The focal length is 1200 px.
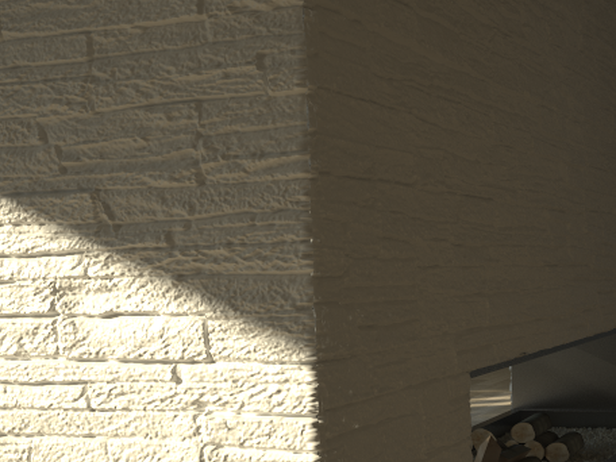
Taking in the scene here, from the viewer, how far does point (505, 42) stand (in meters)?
2.51

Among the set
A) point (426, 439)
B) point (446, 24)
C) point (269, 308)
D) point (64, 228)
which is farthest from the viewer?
point (446, 24)

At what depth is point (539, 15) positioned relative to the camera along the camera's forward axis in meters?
2.78

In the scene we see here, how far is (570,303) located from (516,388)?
195cm

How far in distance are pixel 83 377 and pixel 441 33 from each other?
0.88 metres

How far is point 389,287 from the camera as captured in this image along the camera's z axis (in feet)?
6.20

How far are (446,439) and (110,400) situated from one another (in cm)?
62

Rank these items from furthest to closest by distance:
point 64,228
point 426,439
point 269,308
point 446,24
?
point 446,24 > point 426,439 > point 64,228 > point 269,308

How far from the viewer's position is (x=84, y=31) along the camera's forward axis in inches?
71.6

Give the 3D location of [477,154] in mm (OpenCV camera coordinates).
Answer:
(330, -148, 2324)

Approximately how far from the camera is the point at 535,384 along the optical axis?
188 inches

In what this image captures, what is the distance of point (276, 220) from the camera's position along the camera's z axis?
1664 mm

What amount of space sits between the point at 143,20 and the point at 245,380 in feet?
1.77

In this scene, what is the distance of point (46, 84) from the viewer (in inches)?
72.4

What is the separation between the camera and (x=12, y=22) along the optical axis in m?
1.87

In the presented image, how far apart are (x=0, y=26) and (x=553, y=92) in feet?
4.69

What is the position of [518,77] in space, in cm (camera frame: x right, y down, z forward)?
(46, -33, 258)

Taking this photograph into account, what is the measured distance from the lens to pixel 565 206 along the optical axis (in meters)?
2.92

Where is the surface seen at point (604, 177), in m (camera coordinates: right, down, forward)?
(0.84, -0.15, 3.35)

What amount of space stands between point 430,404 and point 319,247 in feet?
1.62

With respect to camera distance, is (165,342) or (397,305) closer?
(165,342)

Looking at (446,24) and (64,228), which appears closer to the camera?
(64,228)

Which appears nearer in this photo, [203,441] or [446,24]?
[203,441]
